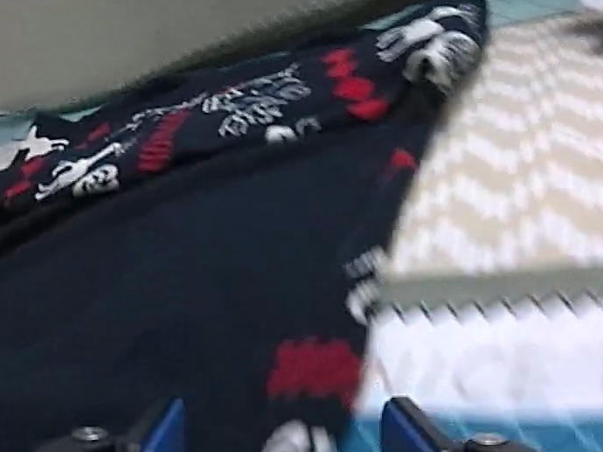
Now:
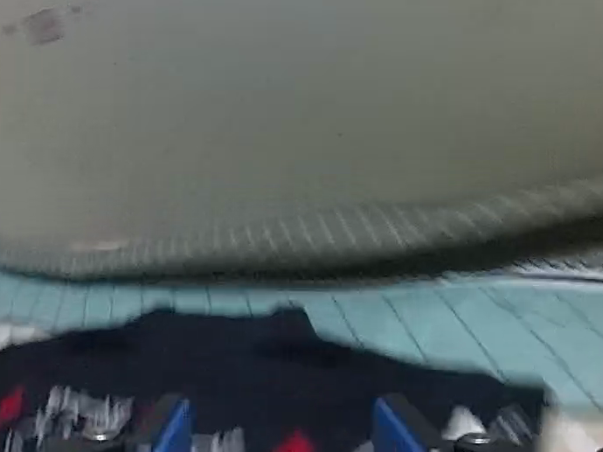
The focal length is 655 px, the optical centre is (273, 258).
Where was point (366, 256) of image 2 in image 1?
[352, 10]
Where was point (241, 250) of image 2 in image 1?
[260, 29]
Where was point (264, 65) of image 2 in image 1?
out of view
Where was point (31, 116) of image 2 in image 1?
out of view
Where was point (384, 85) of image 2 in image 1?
out of view
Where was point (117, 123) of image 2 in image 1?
out of view
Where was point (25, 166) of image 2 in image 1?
[72, 19]
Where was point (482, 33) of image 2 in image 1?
out of view
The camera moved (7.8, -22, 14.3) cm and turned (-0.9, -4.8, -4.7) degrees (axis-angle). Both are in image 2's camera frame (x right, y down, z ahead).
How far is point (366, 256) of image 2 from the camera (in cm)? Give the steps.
Match in image 1: (352, 10)
Lens distortion: too large to triangulate
Depth by eye ≈ 39.7 cm
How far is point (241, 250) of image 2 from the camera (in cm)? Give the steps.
Match in image 1: (260, 29)
Lens distortion: too large to triangulate
Depth by eye ≈ 44.9 cm
